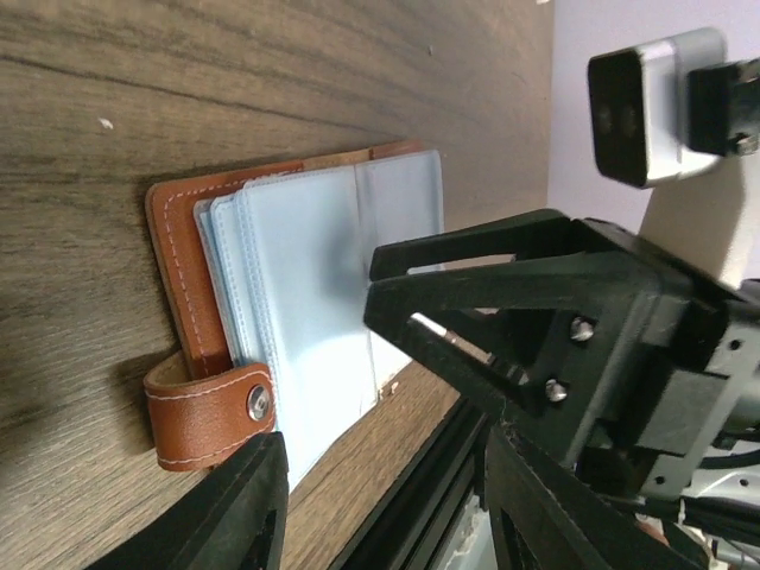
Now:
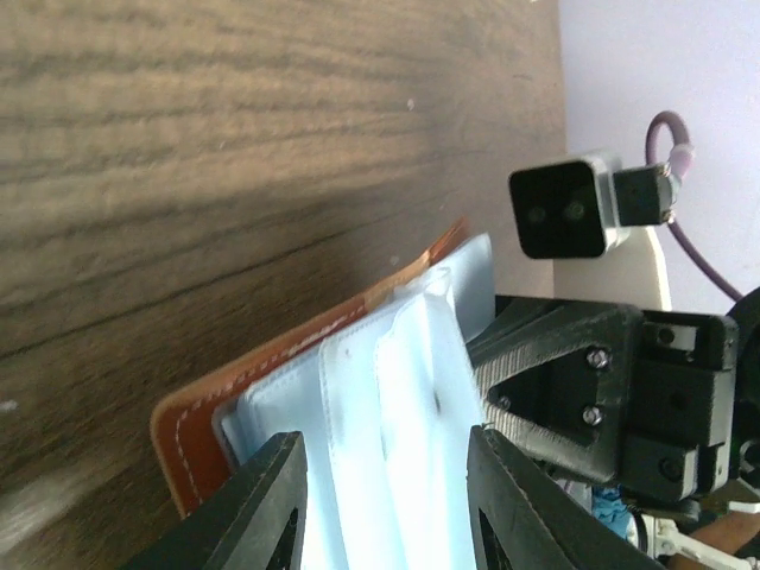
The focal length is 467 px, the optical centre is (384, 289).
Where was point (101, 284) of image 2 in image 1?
[187, 62]
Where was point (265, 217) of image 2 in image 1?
[313, 80]
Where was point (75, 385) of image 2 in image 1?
[155, 137]
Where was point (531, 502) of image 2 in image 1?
on the gripper
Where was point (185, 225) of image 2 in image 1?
[254, 50]
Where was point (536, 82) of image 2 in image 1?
[529, 88]
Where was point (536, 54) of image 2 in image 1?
[532, 63]
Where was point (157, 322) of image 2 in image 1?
[222, 121]
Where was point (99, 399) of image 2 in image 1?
[170, 161]
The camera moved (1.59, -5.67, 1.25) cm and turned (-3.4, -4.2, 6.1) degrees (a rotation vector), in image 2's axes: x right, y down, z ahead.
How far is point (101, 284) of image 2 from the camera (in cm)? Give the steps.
Same point in image 1: (187, 62)
Lens distortion: small
Corrected for the turn = (187, 62) rotated by (3.4, 4.2, -6.1) degrees = (197, 55)
Parallax in y = 55 - 284 = -229 px
Pixels from centre = 55 - 289 = -234 px
Depth = (focal length * move down - pixels from centre * move ahead) / parallax = (467 * (-5.67) - (-234) * 1.25) / (-229) = (-2647.89 - (-292.5)) / (-229) = -2355.39 / (-229) = 10.3 cm
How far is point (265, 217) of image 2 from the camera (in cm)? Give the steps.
Same point in image 1: (313, 80)
Lens distortion: small
Corrected for the turn = (313, 80) rotated by (3.4, 4.2, -6.1) degrees = (323, 55)
Parallax in y = 55 - 217 = -162 px
Pixels from centre = 55 - 289 = -234 px
Depth = (focal length * move down - pixels from centre * move ahead) / parallax = (467 * (-5.67) - (-234) * 1.25) / (-162) = (-2647.89 - (-292.5)) / (-162) = -2355.39 / (-162) = 14.5 cm
